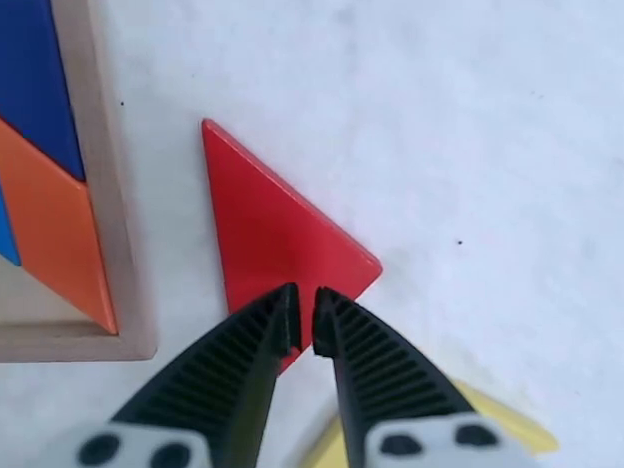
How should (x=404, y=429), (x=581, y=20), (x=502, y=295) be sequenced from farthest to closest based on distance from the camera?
(x=502, y=295) → (x=581, y=20) → (x=404, y=429)

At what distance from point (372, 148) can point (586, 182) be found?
0.07 metres

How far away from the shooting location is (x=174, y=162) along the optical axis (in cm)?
13.7

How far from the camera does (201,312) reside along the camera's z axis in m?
0.15

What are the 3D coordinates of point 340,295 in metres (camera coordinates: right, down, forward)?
(0.008, 0.017, 0.124)

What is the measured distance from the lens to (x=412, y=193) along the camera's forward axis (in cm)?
13.7

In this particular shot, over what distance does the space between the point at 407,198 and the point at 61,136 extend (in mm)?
100

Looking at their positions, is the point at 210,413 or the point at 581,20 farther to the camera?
the point at 581,20

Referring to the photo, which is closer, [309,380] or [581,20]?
[581,20]

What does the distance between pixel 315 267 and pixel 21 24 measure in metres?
0.10

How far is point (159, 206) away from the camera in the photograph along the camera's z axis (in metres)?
0.14

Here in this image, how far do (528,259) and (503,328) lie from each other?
25 mm

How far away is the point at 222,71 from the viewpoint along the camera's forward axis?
0.13 meters

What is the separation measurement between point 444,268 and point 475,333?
1.04 inches

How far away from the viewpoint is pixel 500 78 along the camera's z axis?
0.414 ft

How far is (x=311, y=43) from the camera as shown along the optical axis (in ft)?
0.41

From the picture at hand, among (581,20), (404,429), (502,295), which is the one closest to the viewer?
(404,429)

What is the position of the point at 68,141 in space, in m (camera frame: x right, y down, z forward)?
(-0.067, -0.026, 0.126)

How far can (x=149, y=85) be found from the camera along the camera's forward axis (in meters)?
0.13

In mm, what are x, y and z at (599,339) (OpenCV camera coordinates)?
(96, 35, 150)

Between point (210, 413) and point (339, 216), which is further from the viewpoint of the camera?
point (339, 216)

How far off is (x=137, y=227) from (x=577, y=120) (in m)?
0.14

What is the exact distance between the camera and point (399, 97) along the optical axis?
0.422 ft
